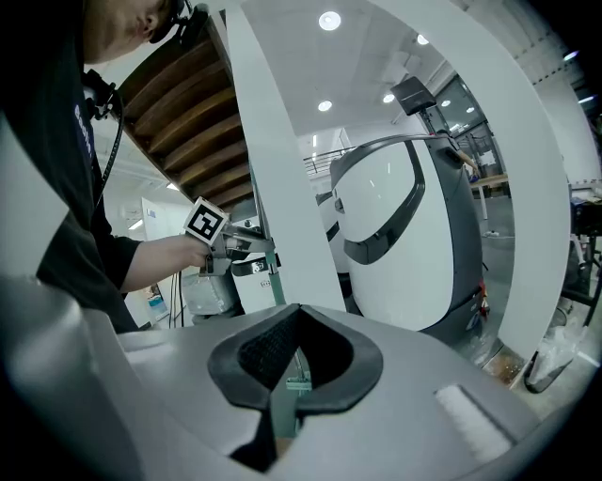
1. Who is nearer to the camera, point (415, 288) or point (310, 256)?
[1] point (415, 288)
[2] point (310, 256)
2
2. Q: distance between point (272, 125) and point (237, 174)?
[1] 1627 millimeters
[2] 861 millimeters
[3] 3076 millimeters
1
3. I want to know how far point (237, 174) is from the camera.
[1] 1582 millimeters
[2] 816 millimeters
1
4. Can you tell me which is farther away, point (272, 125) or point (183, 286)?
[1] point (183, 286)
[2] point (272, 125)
1
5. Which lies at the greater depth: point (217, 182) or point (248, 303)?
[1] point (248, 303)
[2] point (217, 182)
2
